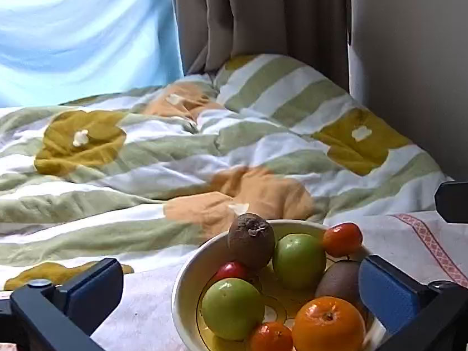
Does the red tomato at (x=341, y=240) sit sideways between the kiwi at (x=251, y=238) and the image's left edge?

no

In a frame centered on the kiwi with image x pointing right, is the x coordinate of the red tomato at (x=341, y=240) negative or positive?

positive

